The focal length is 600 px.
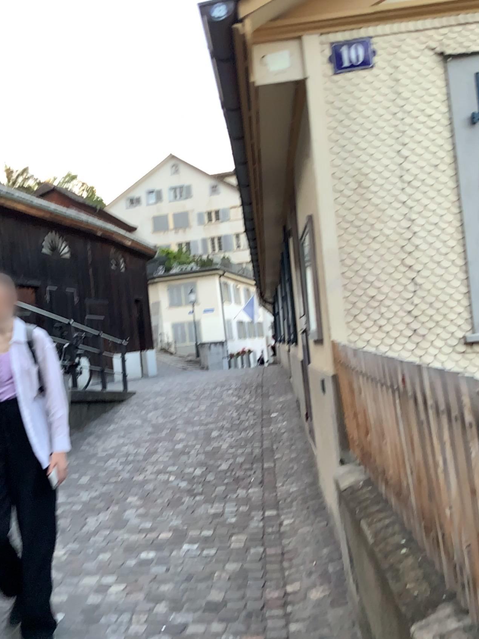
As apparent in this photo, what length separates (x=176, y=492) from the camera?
499 centimetres

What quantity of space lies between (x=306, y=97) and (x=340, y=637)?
2.59 metres

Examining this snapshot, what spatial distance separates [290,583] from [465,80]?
8.90ft

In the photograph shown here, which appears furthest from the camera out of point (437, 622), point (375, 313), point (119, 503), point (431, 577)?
point (119, 503)

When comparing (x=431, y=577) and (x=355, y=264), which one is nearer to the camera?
(x=431, y=577)

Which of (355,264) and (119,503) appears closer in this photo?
(355,264)

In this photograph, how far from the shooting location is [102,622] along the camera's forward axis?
2.97 metres

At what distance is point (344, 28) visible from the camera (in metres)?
3.07

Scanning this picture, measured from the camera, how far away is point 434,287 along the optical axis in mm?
2990

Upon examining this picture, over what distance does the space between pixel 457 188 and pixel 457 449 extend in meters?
2.10

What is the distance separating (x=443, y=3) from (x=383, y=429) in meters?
2.27

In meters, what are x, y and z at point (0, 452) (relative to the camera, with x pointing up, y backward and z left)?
(-0.60, -2.73, 1.08)

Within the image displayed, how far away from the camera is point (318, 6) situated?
10.1 feet

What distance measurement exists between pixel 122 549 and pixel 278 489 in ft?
4.61

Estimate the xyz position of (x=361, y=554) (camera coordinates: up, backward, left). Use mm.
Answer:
(-781, -2005, -404)

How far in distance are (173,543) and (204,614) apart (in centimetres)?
98

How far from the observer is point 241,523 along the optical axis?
4.13 meters

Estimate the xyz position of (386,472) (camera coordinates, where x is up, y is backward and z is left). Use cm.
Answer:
(-51, -202, -49)

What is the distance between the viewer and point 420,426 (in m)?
1.47

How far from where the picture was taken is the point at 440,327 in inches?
117

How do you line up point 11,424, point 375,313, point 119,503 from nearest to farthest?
point 11,424
point 375,313
point 119,503

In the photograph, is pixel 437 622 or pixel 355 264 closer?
pixel 437 622

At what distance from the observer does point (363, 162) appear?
3.05 m
